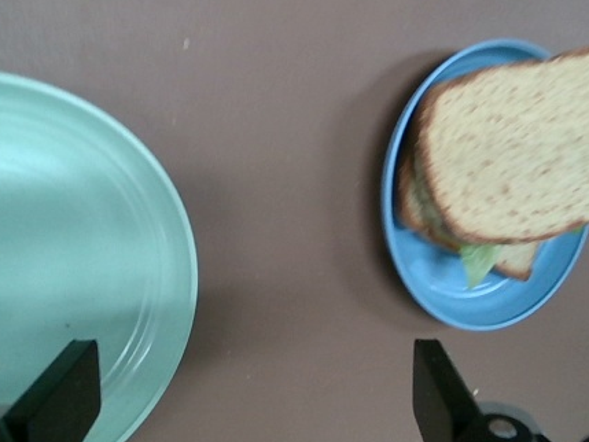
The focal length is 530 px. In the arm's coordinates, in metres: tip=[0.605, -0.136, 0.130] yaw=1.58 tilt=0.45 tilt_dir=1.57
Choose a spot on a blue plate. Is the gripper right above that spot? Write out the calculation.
Blue plate: at (499, 302)
Going straight down, the gripper lands at: (171, 256)
Gap right in the image: about 0.237 m
Gap up in the image: about -0.072 m
Image right, in the arm's axes = (cos(yaw), sin(yaw)) = (cos(1.58), sin(1.58)) = (-0.009, 1.000)
Image up, in the arm's axes = (-sin(yaw), cos(yaw)) = (-1.000, -0.009)
Move = gap right * image right + gap up * image up = 0.237 * (-0.009, 1.000) + (-0.072) * (-1.000, -0.009) = (0.070, 0.238) m
New position = tip + move = (0.605, -0.136) + (0.070, 0.238) = (0.675, 0.102) m
Length of the move = sqrt(0.070^2 + 0.238^2) = 0.248 m
Lined up (within 0.02 m)? 0.248 >= 0.02, so no
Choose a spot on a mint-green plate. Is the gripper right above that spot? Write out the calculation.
Mint-green plate: at (17, 227)
Going straight down, the gripper lands at: (171, 256)
Gap right in the image: about -0.069 m
Gap up in the image: about 0.021 m
Image right, in the arm's axes = (cos(yaw), sin(yaw)) = (cos(1.58), sin(1.58)) = (-0.009, 1.000)
Image up, in the arm's axes = (-sin(yaw), cos(yaw)) = (-1.000, -0.009)
Move = gap right * image right + gap up * image up = -0.069 * (-0.009, 1.000) + 0.021 * (-1.000, -0.009) = (-0.020, -0.069) m
New position = tip + move = (0.605, -0.136) + (-0.020, -0.069) = (0.585, -0.205) m
Length of the move = sqrt((-0.020)^2 + (-0.069)^2) = 0.072 m
Lined up (within 0.02 m)? 0.072 >= 0.02, so no
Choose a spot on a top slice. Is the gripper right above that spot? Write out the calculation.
Top slice: at (523, 151)
Going straight down, the gripper lands at: (171, 256)
Gap right in the image: about 0.212 m
Gap up in the image: about 0.043 m
Image right, in the arm's axes = (cos(yaw), sin(yaw)) = (cos(1.58), sin(1.58)) = (-0.009, 1.000)
Image up, in the arm's axes = (-sin(yaw), cos(yaw)) = (-1.000, -0.009)
Move = gap right * image right + gap up * image up = 0.212 * (-0.009, 1.000) + 0.043 * (-1.000, -0.009) = (-0.045, 0.212) m
New position = tip + move = (0.605, -0.136) + (-0.045, 0.212) = (0.560, 0.076) m
Length of the move = sqrt((-0.045)^2 + 0.212^2) = 0.217 m
Lined up (within 0.02 m)? 0.217 >= 0.02, so no
